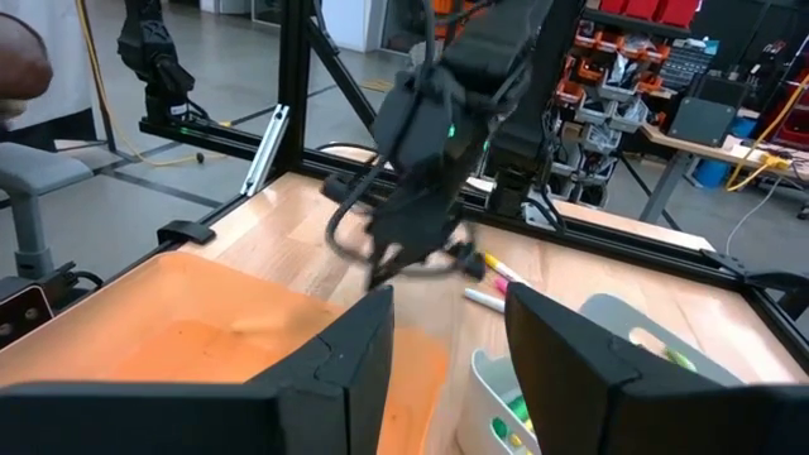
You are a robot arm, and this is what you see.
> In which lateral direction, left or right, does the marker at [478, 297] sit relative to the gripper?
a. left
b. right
b
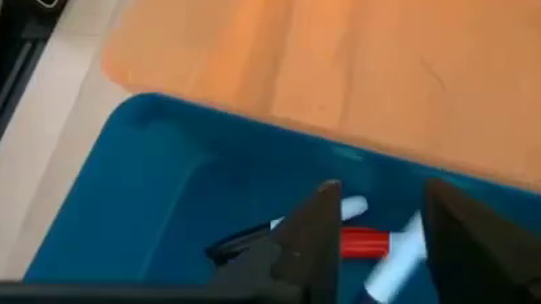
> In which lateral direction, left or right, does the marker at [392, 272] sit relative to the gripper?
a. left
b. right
b
